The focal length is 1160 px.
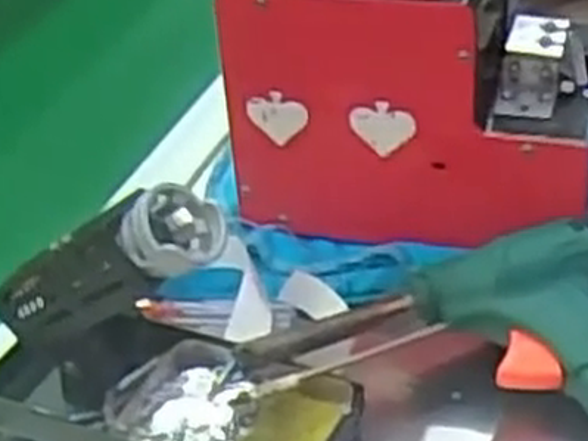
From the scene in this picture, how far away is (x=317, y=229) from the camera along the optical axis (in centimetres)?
62.4

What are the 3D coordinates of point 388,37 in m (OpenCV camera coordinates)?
(0.043, -0.083, 0.536)

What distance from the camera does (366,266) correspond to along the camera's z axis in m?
0.585

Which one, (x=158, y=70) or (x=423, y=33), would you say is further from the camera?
(x=158, y=70)

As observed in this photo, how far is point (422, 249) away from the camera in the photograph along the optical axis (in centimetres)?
58.4

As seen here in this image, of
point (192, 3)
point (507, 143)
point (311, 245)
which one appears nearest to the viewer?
point (507, 143)

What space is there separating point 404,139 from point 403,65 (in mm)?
41

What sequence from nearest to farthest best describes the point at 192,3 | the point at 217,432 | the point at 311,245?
the point at 217,432
the point at 311,245
the point at 192,3

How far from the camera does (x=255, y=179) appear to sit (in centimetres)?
61.6

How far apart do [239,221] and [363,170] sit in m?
0.074

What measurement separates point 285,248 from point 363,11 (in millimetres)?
139

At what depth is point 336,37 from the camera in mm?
541

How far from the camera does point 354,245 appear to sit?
614 millimetres

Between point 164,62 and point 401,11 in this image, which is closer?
point 401,11

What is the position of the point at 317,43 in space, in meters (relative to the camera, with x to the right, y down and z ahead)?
(0.011, -0.082, 0.545)

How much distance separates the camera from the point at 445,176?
0.579 metres

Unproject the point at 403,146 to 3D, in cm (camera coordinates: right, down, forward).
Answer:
(5.3, -3.6, 57.1)

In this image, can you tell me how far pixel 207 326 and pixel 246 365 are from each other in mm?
72

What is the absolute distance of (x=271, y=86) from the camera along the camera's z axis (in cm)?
57.1

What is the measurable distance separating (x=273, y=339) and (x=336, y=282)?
84mm

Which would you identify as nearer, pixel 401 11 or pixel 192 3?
pixel 401 11

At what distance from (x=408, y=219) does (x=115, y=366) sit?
0.170 m

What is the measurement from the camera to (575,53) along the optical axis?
0.586m
